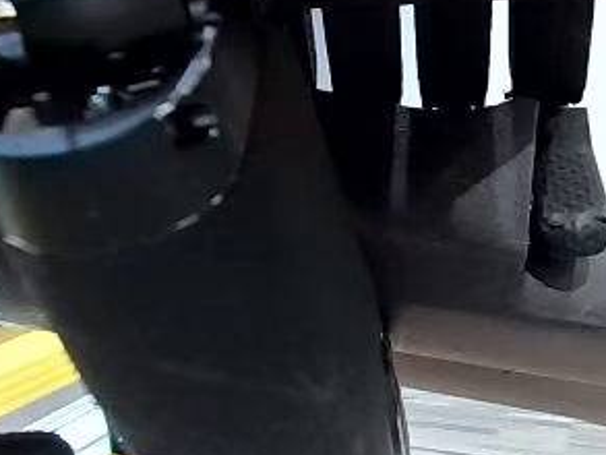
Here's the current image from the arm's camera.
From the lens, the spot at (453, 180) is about 11.2cm away.
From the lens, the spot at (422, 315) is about 11.0cm away.
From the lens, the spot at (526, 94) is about 12.9cm away.
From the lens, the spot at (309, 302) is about 9.1cm away.
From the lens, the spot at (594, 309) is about 10.8cm away.
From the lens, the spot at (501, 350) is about 11.2cm away.
